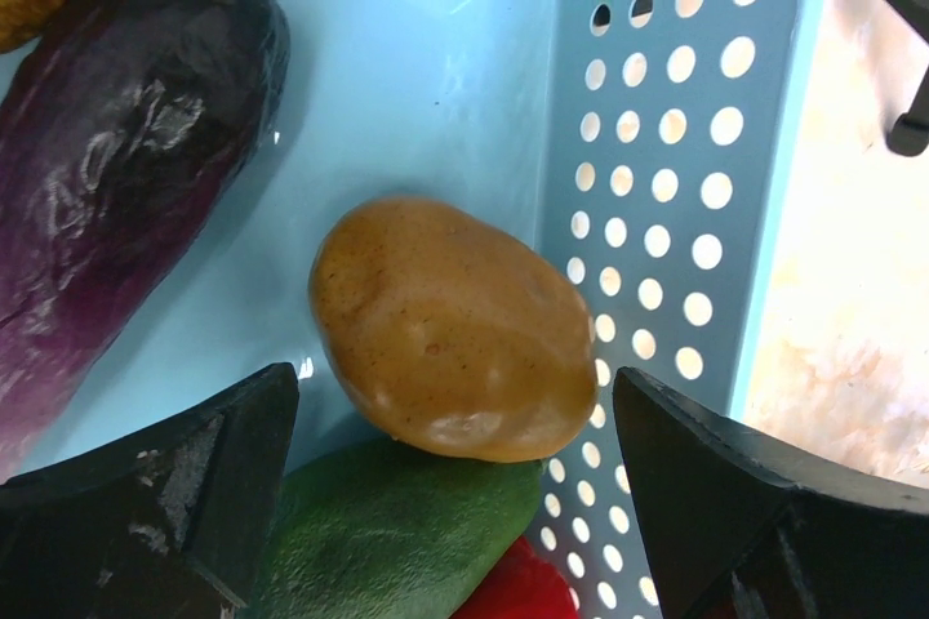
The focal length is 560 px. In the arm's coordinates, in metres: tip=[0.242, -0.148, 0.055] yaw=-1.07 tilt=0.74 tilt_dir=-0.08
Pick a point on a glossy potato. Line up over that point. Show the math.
Glossy potato: at (454, 319)
Going straight down, the gripper lands at: (450, 382)
Error right in the image: about -0.006 m
Error up in the image: about 0.023 m
Image right, in the arm's axes = (cos(yaw), sin(yaw)) = (cos(-1.07), sin(-1.07)) = (0.480, -0.877)
Image up, in the arm's axes = (-sin(yaw), cos(yaw)) = (0.877, 0.480)
Move = error right * image right + error up * image up = -0.006 * (0.480, -0.877) + 0.023 * (0.877, 0.480) = (0.017, 0.016) m
Target = tip + move = (0.242, -0.148) + (0.017, 0.016) = (0.259, -0.132) m
Length of the move = sqrt(0.017^2 + 0.016^2) = 0.023 m
Already lined up (within 0.02 m)? 0.023 >= 0.02, so no
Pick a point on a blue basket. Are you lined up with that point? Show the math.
Blue basket: at (474, 102)
Going straight down, the gripper lands at: (450, 382)
Error right in the image: about 0.027 m
Error up in the image: about 0.074 m
Image right, in the arm's axes = (cos(yaw), sin(yaw)) = (cos(-1.07), sin(-1.07)) = (0.480, -0.877)
Image up, in the arm's axes = (-sin(yaw), cos(yaw)) = (0.877, 0.480)
Move = error right * image right + error up * image up = 0.027 * (0.480, -0.877) + 0.074 * (0.877, 0.480) = (0.078, 0.012) m
Target = tip + move = (0.242, -0.148) + (0.078, 0.012) = (0.320, -0.136) m
Length of the move = sqrt(0.078^2 + 0.012^2) = 0.079 m
Lined up (within 0.02 m)? 0.079 >= 0.02, so no
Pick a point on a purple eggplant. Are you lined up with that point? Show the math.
Purple eggplant: at (124, 132)
Going straight down, the gripper lands at: (450, 382)
Error right in the image: about -0.068 m
Error up in the image: about 0.063 m
Image right, in the arm's axes = (cos(yaw), sin(yaw)) = (cos(-1.07), sin(-1.07)) = (0.480, -0.877)
Image up, in the arm's axes = (-sin(yaw), cos(yaw)) = (0.877, 0.480)
Move = error right * image right + error up * image up = -0.068 * (0.480, -0.877) + 0.063 * (0.877, 0.480) = (0.023, 0.090) m
Target = tip + move = (0.242, -0.148) + (0.023, 0.090) = (0.265, -0.058) m
Length of the move = sqrt(0.023^2 + 0.090^2) = 0.093 m
Lined up (within 0.02 m)? 0.093 >= 0.02, so no
